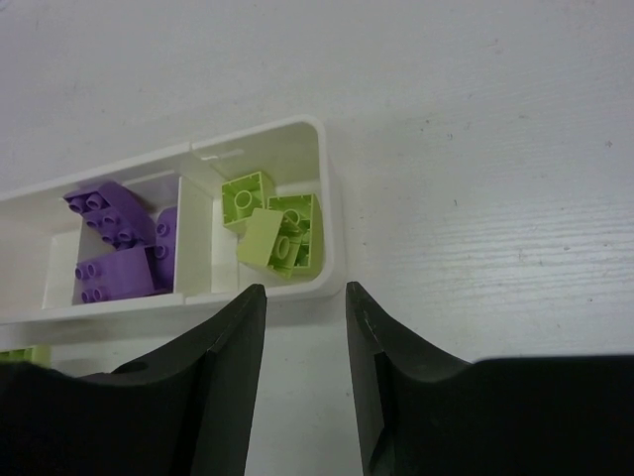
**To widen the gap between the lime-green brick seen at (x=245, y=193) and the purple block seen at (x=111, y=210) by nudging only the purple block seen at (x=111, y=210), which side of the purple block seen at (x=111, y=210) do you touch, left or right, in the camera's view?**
right

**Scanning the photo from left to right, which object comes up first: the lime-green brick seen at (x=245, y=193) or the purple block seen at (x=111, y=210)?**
the purple block

